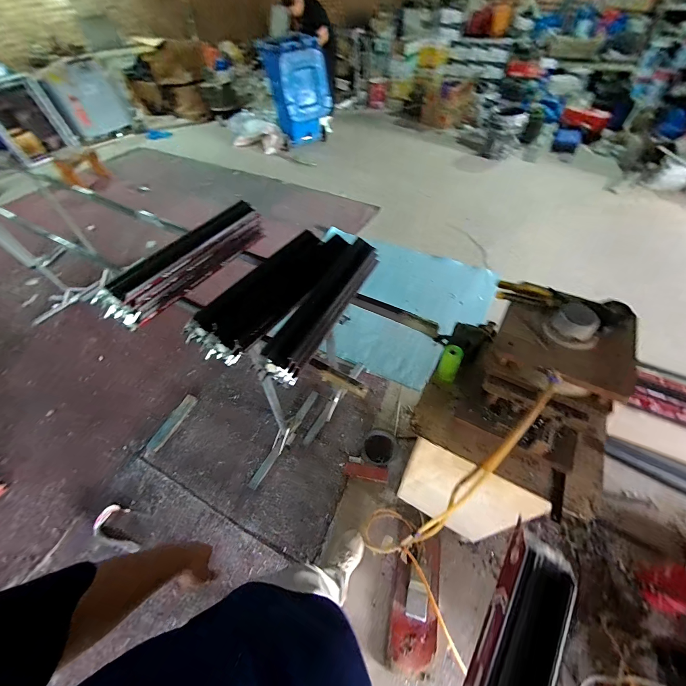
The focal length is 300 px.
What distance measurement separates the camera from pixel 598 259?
217.8 cm

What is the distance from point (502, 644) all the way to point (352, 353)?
163.9 cm

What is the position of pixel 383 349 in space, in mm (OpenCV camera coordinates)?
(276, 46, 2100)

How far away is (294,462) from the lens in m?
1.59

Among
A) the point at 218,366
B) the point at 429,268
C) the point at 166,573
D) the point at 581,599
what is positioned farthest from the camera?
the point at 429,268

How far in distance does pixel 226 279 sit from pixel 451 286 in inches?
68.84

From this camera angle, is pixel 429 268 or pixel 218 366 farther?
pixel 429 268

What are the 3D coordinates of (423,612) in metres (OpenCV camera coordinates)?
(0.306, 1.023, 1.155)

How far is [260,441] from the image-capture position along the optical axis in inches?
65.54

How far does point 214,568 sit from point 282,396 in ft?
2.73

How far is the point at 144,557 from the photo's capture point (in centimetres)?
48.2

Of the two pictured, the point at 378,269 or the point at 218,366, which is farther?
the point at 378,269

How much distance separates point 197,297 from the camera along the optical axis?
112.0cm

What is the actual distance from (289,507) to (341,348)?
3.243 feet

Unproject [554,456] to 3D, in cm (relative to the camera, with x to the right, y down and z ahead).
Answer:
(46.6, 24.9, 67.2)

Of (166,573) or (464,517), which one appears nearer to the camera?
(166,573)

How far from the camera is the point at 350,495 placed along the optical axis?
1433 mm

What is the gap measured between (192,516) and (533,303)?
5.565 feet

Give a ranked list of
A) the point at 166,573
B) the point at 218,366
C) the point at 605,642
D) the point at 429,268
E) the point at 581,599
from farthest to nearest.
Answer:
the point at 429,268
the point at 218,366
the point at 581,599
the point at 605,642
the point at 166,573

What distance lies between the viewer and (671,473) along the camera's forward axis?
5.305 ft

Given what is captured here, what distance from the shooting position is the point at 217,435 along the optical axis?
173.3 centimetres

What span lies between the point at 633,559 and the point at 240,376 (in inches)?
82.75

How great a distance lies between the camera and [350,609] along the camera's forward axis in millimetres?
1205
